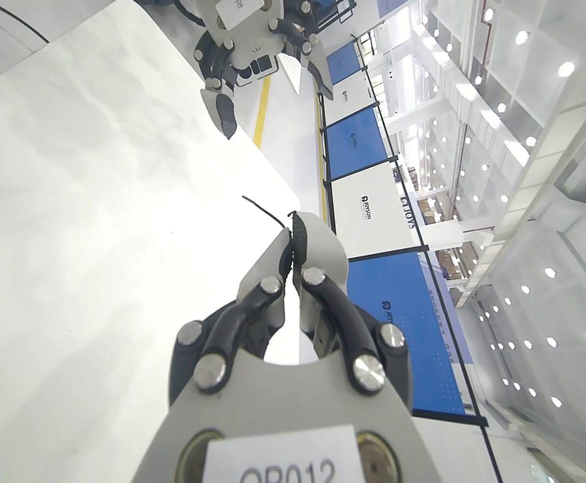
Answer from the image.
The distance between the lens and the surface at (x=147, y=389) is 228 mm.
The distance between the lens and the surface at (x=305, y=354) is 1702 mm.
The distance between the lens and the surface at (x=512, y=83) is 3399 mm.
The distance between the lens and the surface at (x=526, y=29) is 2987 mm.
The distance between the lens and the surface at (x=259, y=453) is 43 mm.
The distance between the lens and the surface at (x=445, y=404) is 1618 mm.
